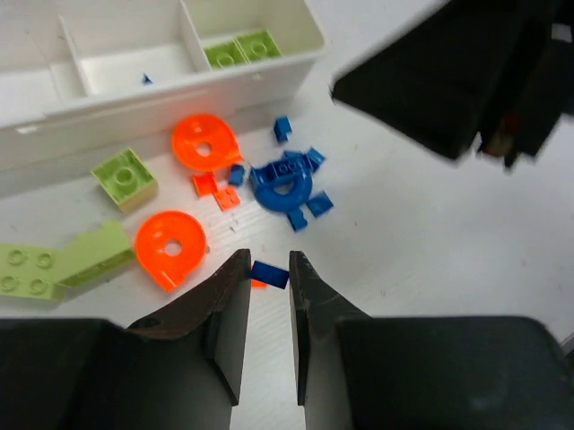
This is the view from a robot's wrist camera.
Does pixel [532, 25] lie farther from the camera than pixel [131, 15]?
Nope
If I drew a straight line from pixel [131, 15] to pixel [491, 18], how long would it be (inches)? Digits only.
9.9
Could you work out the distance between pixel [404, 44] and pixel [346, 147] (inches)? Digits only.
6.5
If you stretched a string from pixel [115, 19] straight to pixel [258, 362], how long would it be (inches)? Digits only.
10.9
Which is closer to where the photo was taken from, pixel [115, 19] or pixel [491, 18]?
pixel [491, 18]
